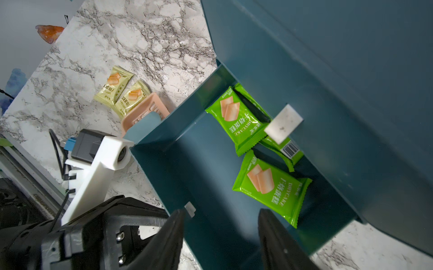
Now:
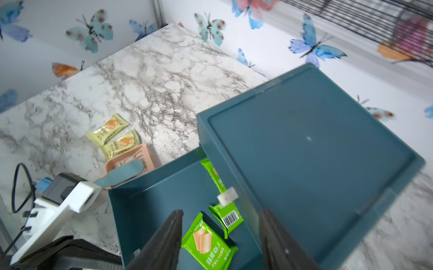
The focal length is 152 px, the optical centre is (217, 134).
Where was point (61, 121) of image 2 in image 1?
[68, 89]
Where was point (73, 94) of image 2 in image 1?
[67, 57]
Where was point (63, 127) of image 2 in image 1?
[72, 96]
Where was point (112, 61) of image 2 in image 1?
[93, 1]
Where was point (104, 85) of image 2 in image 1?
[94, 36]
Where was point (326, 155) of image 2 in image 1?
out of view
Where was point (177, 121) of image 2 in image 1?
[186, 55]
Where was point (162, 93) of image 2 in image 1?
[159, 25]
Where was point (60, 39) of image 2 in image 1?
out of view
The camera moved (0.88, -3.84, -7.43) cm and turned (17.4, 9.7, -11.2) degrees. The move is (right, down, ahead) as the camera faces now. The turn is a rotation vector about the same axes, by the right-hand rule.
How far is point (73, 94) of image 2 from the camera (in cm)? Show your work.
Same point in image 1: (67, 57)
Lens distortion: small, but non-square pixels can throw off triangulation
Depth by eye ≈ 44.4 cm
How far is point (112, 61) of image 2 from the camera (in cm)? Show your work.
Same point in image 1: (93, 1)
Lens distortion: small, but non-square pixels can throw off triangulation
Depth by eye ≈ 51.7 cm
